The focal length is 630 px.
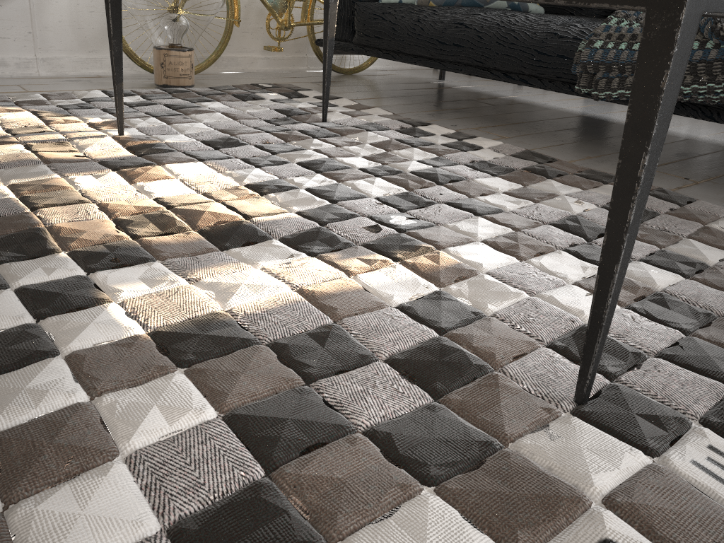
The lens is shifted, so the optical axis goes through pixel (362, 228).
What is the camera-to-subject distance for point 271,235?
114cm

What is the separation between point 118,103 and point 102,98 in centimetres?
61

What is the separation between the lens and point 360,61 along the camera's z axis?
378cm

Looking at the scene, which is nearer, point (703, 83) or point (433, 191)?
point (433, 191)

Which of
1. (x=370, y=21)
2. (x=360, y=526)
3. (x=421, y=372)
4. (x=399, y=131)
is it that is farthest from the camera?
(x=370, y=21)

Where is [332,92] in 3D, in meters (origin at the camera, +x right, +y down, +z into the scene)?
(-0.13, -0.62, 2.86)

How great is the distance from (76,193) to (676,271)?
115cm

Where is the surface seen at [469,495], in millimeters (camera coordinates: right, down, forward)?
(97, 240, 563)

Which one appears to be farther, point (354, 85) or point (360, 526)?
point (354, 85)

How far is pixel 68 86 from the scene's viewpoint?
2482 mm

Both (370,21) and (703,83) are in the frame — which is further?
(370,21)

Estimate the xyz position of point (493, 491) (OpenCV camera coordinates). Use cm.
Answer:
(12, 24, 57)

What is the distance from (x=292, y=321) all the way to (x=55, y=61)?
2387mm

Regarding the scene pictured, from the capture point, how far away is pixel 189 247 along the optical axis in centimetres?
106

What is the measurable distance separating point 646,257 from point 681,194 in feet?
1.81

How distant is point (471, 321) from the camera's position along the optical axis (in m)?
0.89

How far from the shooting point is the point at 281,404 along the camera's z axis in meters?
0.66

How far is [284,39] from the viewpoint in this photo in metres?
3.22

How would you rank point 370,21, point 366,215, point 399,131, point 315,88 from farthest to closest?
point 315,88 > point 370,21 > point 399,131 > point 366,215

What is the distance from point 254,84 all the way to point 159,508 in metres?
2.41

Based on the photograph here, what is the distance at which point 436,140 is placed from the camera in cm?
199

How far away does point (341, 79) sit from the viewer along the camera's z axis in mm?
3308

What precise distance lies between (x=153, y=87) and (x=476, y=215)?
1.80 m
